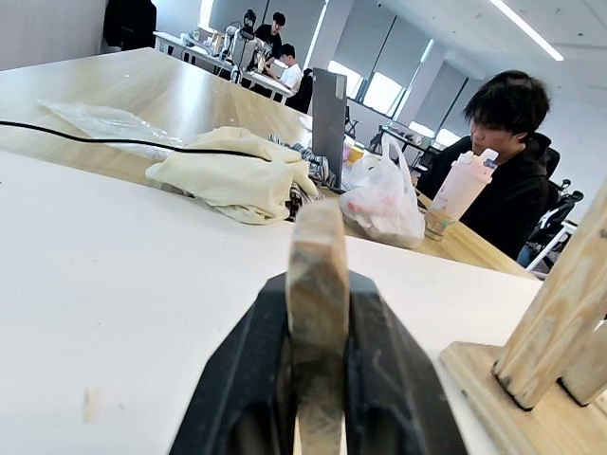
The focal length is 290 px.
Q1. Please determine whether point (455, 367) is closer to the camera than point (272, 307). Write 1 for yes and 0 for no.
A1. 0

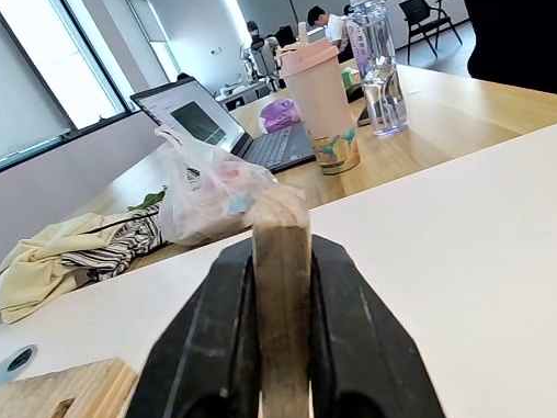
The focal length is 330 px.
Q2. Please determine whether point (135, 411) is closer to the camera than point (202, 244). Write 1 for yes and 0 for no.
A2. 1

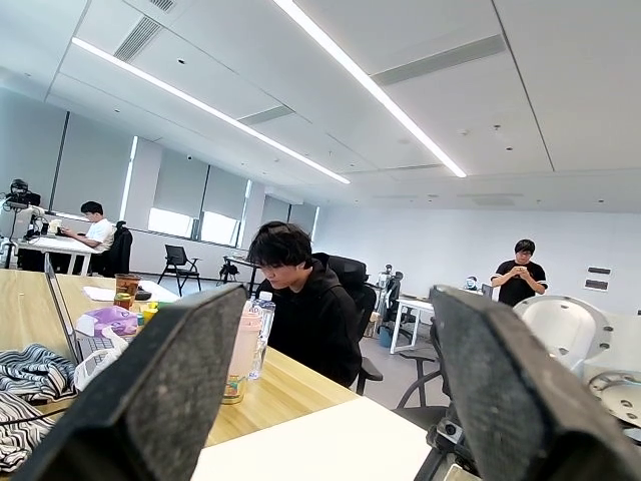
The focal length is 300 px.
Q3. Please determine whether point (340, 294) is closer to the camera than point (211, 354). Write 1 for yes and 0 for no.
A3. 0

